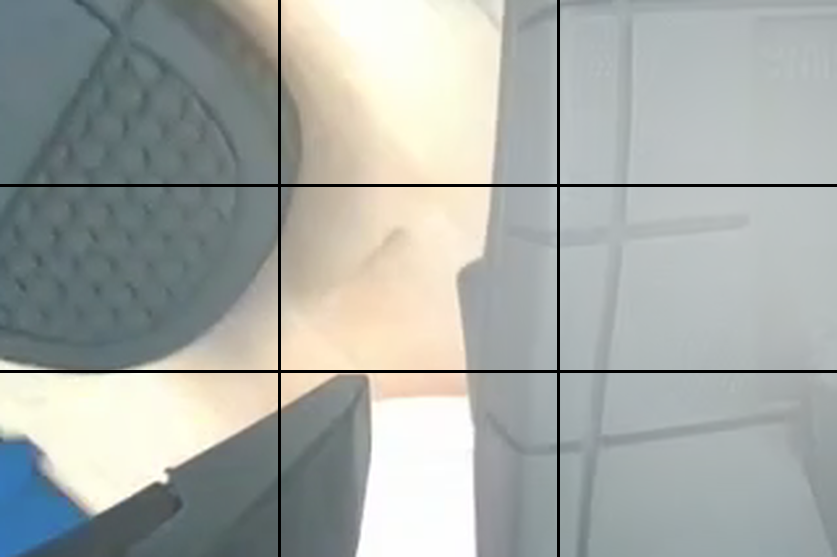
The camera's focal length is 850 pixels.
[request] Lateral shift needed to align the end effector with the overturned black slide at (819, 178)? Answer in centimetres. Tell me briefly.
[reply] 2.8 cm to the right.
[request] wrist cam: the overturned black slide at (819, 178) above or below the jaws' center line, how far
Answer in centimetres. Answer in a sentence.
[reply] Shift 2.9 cm up to line up.
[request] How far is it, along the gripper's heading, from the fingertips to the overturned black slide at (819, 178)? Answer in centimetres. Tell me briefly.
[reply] Around 0.7 cm to go.
